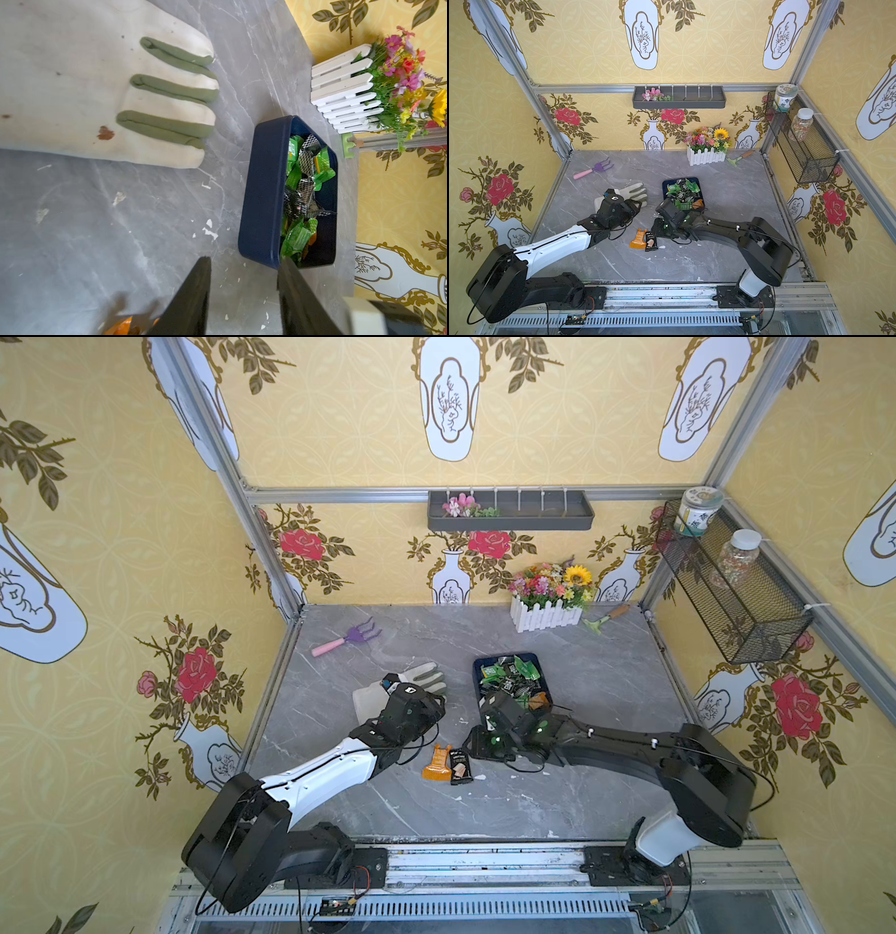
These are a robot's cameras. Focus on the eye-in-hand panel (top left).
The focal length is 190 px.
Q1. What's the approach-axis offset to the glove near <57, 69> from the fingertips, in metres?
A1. About 0.076 m

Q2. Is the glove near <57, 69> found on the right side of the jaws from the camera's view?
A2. Nope

